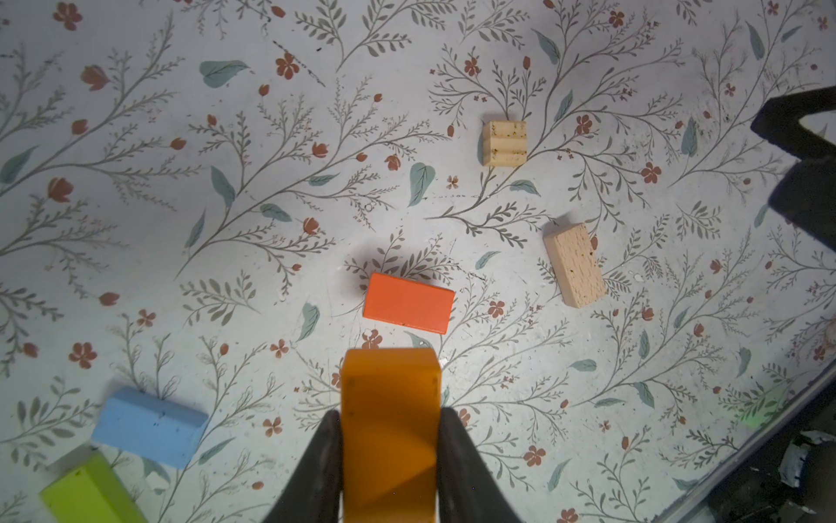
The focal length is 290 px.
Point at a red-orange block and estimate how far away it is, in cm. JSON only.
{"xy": [408, 302], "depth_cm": 20.1}
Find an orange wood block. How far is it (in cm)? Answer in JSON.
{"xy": [390, 430], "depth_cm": 8.3}
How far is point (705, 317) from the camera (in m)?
0.270
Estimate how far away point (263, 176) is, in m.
0.216
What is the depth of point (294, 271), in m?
0.220
